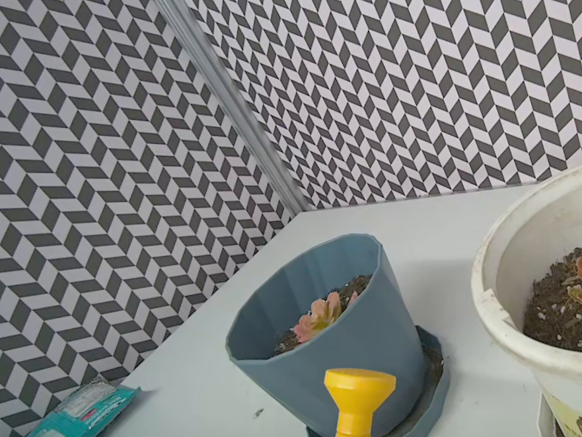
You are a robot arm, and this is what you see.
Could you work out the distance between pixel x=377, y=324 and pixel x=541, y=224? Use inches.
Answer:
5.3 in
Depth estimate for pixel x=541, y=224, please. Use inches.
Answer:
10.1 in
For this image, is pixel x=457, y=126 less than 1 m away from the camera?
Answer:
yes
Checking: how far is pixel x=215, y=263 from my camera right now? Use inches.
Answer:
36.2 in
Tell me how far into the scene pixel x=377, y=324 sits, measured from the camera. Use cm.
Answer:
32.1 cm
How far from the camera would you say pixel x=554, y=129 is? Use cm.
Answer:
48.4 cm
